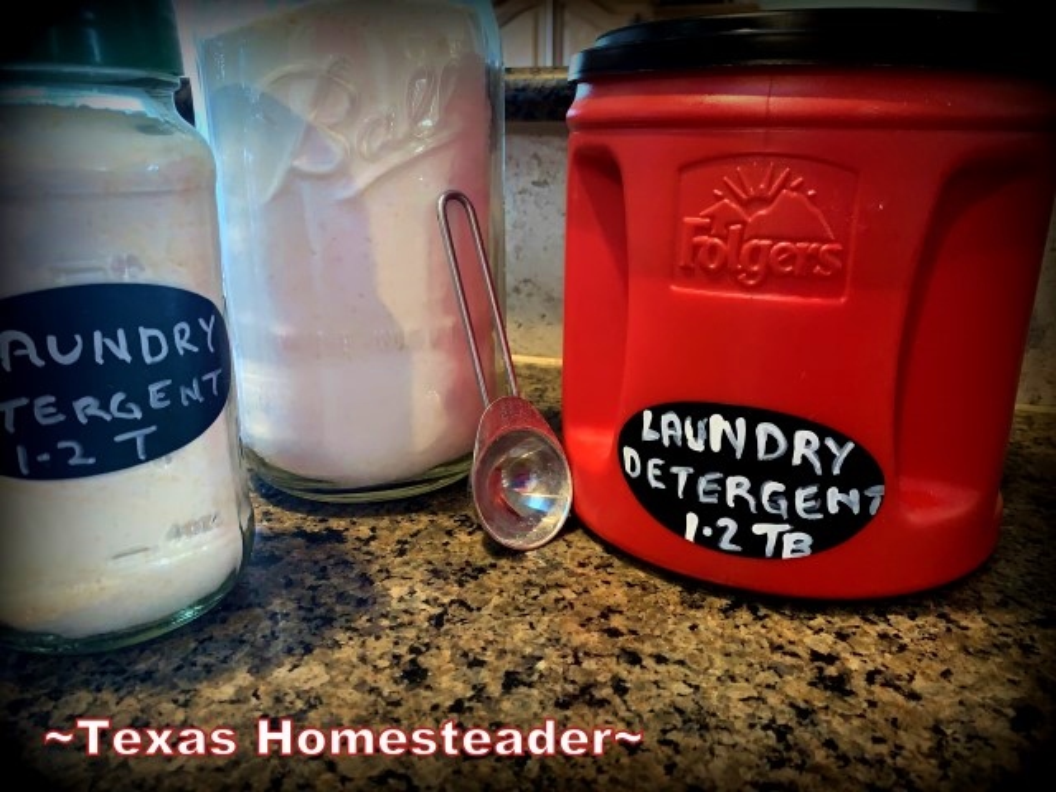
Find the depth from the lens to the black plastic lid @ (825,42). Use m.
0.383 m
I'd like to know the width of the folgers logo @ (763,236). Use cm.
5.2 cm
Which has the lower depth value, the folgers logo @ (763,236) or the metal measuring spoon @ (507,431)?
The folgers logo
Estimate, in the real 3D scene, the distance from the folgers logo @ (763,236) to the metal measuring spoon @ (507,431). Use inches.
5.1 in
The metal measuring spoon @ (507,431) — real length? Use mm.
142 mm
